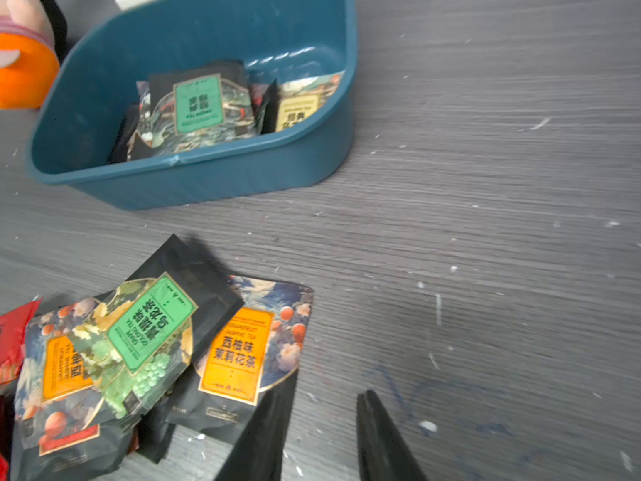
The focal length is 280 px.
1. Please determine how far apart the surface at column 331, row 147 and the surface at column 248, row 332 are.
12.0 cm.
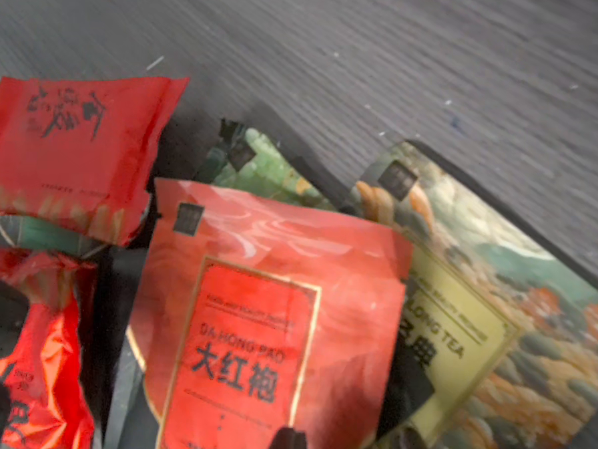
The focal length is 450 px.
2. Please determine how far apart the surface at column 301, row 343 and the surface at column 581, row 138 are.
8.3 cm.
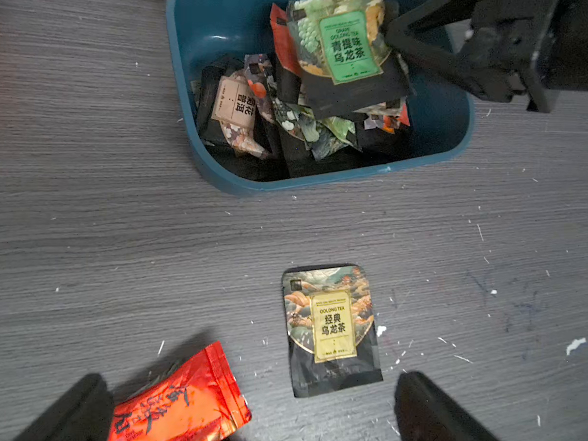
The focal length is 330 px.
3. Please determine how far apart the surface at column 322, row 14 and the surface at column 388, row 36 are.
4.8 cm.
